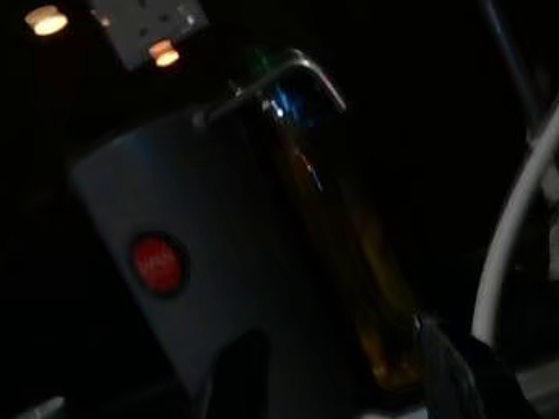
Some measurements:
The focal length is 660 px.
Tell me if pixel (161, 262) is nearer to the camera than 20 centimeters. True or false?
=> False
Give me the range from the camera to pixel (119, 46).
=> 58.0 centimeters
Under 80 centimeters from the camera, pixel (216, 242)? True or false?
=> True
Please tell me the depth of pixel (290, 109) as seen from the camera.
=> 48.0 centimeters
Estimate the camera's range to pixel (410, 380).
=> 48.1 centimeters
